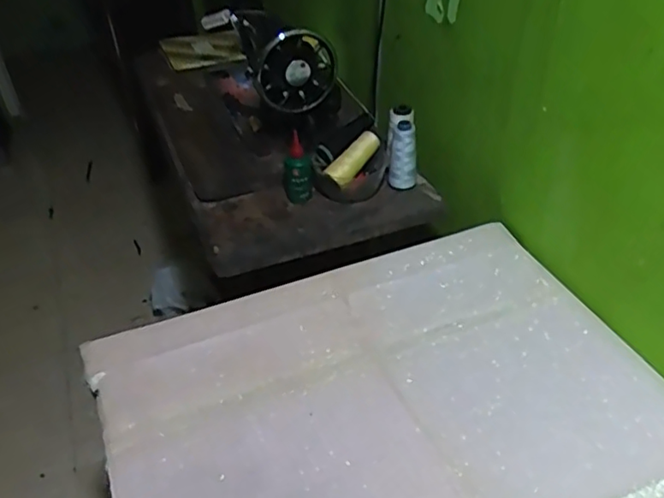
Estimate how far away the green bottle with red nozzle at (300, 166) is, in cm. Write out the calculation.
Edge pixels: (295, 129), (295, 203)
Physical size ≈ 11.8 cm
Size in the image = 203 - 129 = 74 px
Focal length ≈ 620 px
Depth = focal length * physical size / size in the image = 620 * 11.8 / 74 = 98.9 cm
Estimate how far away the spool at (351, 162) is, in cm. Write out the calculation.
Edge pixels: (332, 179), (377, 135)
Physical size ≈ 10.2 cm
Size in the image = sqrt((377 - 332)^2 + (179 - 135)^2) = 63 px
Depth = focal length * physical size / size in the image = 620 * 10.2 / 63 = 100.4 cm
